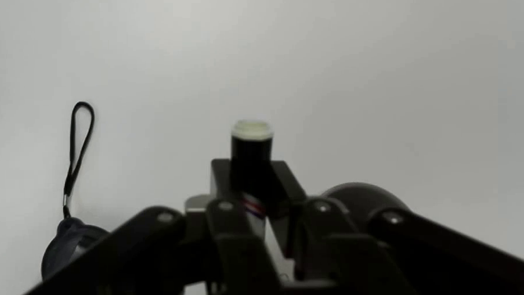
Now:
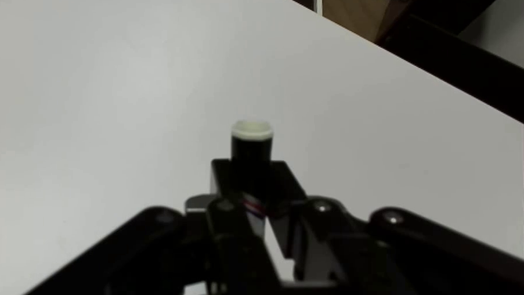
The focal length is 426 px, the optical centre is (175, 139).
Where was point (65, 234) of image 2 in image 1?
[166, 120]
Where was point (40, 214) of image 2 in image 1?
[140, 98]
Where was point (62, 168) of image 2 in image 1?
[159, 50]
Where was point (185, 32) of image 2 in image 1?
out of view
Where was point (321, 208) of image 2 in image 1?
on the gripper
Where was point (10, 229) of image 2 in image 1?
[112, 112]
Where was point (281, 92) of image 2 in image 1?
out of view
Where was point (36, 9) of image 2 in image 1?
out of view
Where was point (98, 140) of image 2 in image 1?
[194, 20]
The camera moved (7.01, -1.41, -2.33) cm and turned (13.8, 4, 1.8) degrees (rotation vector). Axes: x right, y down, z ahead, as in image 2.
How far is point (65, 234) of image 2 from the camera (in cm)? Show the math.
Match in image 1: (166, 120)
Lens distortion: small
With the camera's turn undone = (166, 120) rotated by (-13.8, -4, -1.8) degrees = (137, 225)
Parallax in x = 137 − 65 = 72 px
Pixels from centre = 137 − 175 = -38 px
Depth = (focal length × move right − pixels from centre × move ahead) ÷ parallax = (426 × 7.01 − (-38) × (-2.33)) ÷ 72 = (2986.26 − 88.54) ÷ 72 = 2897.72 ÷ 72 = 40.2 cm
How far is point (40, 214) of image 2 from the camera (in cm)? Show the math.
Match in image 1: (140, 98)
Lens distortion: small
With the camera's turn undone = (140, 98) rotated by (-13.8, -4, -1.8) degrees = (110, 203)
Parallax in x = 110 − 40 = 70 px
Pixels from centre = 110 − 175 = -65 px
Depth = (focal length × move right − pixels from centre × move ahead) ÷ parallax = (426 × 7.01 − (-65) × (-2.33)) ÷ 70 = (2986.26 − 151.45) ÷ 70 = 2834.81 ÷ 70 = 40.5 cm
